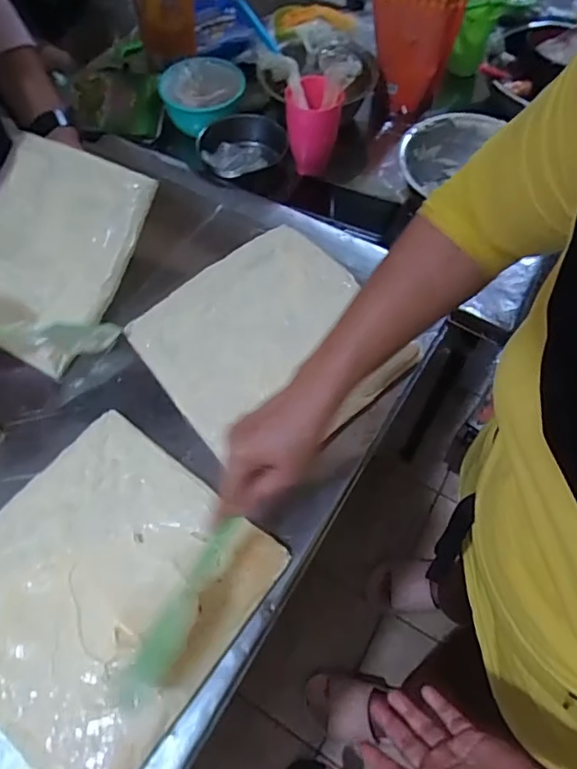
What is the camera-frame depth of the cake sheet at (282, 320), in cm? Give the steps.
Opposite edges: (183, 418), (360, 286)
True size across the line of sight ~ 24.9 cm
Size in pixels = sqrt((360 - 183)**2 + (418 - 286)**2) = 221 px
Focal length ~ 530 px
Depth = focal length * true size / size in pixels = 530 * 24.9 / 221 = 59.7 cm
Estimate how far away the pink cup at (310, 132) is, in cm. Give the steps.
Opposite edges: (313, 75), (313, 177)
True size across the line of sight ~ 15.5 cm
Size in pixels = 177 - 75 = 102 px
Depth = focal length * true size / size in pixels = 530 * 15.5 / 102 = 80.5 cm
